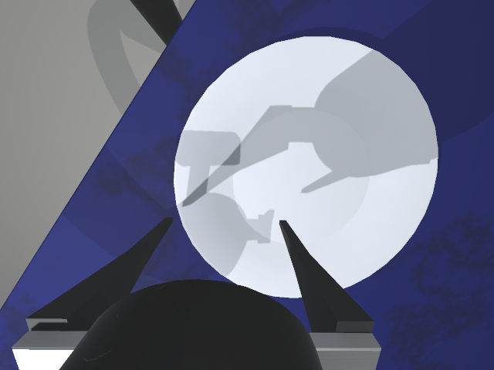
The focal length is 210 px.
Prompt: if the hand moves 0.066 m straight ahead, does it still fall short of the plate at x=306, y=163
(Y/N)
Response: N

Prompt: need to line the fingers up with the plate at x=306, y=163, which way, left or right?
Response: right

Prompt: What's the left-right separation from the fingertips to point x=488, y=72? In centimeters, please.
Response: right 24.3 cm

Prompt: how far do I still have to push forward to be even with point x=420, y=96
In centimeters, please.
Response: 2.3 cm

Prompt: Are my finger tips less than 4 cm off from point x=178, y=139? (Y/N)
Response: N

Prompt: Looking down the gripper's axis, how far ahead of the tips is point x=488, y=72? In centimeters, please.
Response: 5.0 cm

